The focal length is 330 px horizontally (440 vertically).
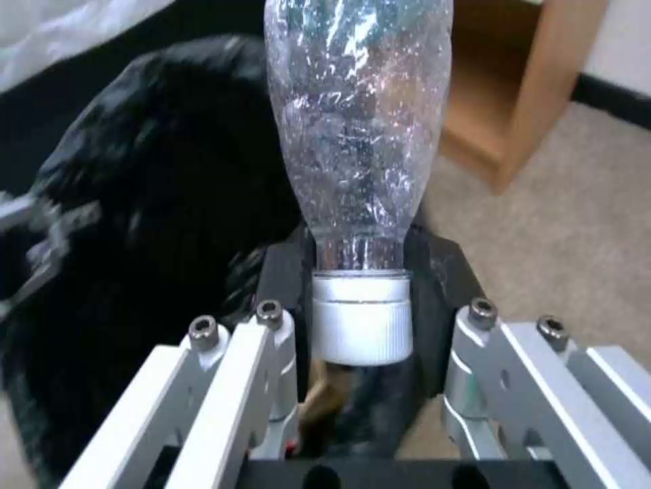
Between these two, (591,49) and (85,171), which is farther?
(591,49)

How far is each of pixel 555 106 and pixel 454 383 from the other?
765 millimetres

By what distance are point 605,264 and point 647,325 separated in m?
0.088

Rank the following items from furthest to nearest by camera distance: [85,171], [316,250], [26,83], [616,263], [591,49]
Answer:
[591,49] > [616,263] > [26,83] > [85,171] > [316,250]

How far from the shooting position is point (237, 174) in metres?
0.300

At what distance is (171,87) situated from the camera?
0.804 feet

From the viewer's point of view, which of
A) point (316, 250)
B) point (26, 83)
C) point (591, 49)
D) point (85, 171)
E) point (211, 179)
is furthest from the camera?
point (591, 49)

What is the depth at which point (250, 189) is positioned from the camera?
31.1 centimetres

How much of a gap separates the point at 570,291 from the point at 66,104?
811mm

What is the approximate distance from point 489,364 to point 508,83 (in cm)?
77.4

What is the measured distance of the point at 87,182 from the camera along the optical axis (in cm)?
23.7

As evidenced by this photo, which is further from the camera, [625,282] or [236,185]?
[625,282]

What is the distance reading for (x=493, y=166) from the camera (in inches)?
25.48

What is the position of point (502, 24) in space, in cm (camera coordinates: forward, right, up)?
(76.4, 41.2, 38.8)

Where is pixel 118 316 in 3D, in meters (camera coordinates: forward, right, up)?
(0.265, -0.168, -0.043)

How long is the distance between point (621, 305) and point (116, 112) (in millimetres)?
693

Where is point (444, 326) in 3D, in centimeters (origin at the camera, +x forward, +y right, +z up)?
(9.3, 3.3, -1.7)

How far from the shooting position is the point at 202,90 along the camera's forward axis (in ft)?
0.826

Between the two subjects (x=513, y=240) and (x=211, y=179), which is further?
(x=513, y=240)

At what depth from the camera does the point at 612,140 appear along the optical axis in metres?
0.686

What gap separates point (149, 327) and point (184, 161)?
4.50 inches

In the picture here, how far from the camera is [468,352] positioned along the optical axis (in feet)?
0.280

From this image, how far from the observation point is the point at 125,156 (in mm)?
244
